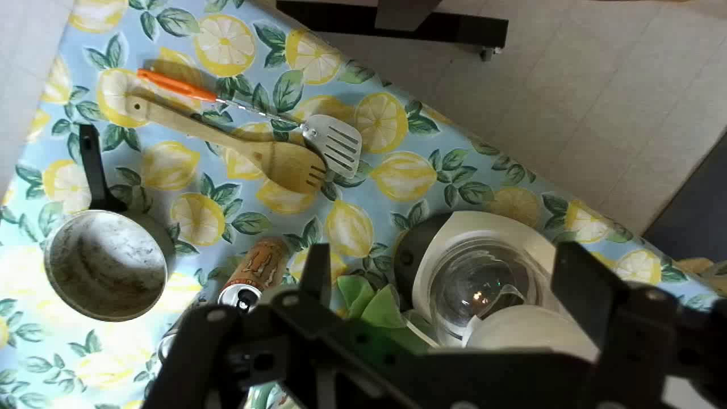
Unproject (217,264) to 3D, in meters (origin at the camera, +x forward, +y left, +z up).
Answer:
(0.623, 0.223, -0.086)

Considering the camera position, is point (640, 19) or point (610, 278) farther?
point (640, 19)

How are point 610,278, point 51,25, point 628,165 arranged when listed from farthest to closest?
point 628,165 → point 51,25 → point 610,278

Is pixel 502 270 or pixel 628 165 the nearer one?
pixel 502 270

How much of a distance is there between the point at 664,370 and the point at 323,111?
0.516 meters

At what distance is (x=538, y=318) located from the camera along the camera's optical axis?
363 mm

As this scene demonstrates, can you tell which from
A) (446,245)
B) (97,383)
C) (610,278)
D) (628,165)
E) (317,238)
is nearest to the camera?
(610,278)

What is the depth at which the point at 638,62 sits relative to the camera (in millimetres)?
1317

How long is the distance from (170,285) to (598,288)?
63.2 cm

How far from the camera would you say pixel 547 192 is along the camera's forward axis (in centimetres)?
59.3

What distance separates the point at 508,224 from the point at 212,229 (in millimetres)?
420

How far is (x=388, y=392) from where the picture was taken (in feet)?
0.251

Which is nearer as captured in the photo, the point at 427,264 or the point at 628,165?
the point at 427,264

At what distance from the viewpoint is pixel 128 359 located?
672 mm

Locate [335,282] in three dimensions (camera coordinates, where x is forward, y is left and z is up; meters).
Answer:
(0.630, 0.047, -0.113)

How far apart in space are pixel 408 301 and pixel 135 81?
478 mm

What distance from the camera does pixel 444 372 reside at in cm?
8.0

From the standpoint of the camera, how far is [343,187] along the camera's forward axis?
588 millimetres

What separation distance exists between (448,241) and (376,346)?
1.606 feet

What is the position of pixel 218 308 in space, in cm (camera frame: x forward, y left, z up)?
(10.7, 3.8, -2.6)

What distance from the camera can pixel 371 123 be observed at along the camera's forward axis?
56.3 centimetres

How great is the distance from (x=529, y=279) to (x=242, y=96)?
16.80 inches

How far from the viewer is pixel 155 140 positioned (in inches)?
22.44
